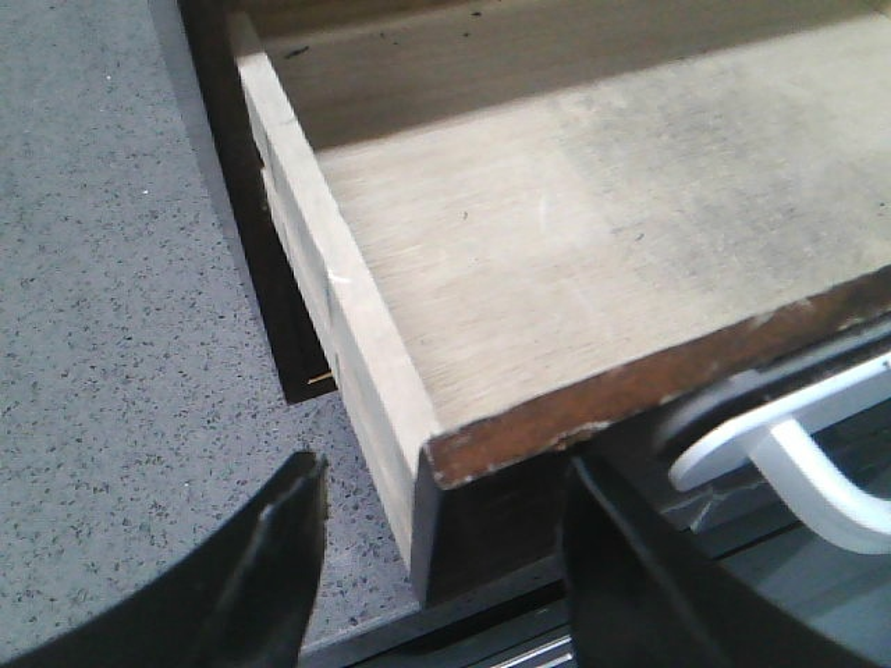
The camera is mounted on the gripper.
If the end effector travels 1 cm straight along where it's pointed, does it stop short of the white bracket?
yep
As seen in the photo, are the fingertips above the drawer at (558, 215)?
Nope.
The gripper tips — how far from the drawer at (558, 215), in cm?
I estimate 15.4 cm.
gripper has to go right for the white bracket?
yep
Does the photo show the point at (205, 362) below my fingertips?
Nope.
